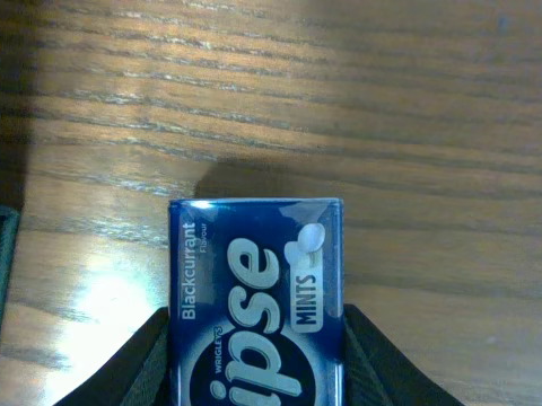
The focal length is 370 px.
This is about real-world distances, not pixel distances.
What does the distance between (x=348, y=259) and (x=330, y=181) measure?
0.023m

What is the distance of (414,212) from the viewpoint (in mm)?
107

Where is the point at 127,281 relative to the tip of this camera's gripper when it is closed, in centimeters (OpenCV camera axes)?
(-3.5, -1.2, 0.7)

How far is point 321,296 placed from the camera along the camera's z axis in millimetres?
74

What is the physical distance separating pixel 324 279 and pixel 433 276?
4.9 centimetres

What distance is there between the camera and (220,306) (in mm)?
74

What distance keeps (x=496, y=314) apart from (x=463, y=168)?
0.043m

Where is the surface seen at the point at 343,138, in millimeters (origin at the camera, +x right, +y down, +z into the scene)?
(21, -19, 106)

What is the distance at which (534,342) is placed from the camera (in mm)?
109

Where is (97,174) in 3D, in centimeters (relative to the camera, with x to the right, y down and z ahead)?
(-4.9, -0.8, 10.1)

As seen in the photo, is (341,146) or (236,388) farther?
(341,146)

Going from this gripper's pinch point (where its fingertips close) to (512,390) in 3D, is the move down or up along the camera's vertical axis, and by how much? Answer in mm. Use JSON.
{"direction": "down", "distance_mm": 20}

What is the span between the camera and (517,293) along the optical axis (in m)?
0.109

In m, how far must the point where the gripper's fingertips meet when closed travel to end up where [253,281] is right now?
0.028

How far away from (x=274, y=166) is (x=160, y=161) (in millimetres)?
32

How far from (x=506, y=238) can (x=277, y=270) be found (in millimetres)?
76

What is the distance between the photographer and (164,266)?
4.03 inches

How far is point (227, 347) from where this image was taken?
73mm

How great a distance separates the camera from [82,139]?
10.1 cm

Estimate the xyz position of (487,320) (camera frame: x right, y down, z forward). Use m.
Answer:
(0.062, 0.034, 0.108)

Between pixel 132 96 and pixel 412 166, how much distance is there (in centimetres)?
8.3

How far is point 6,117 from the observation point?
10.0 centimetres

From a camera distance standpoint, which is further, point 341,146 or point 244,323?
point 341,146

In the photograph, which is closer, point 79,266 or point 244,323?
point 244,323

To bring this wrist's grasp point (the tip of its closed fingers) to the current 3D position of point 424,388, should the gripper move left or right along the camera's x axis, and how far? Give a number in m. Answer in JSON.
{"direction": "right", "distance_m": 0.029}
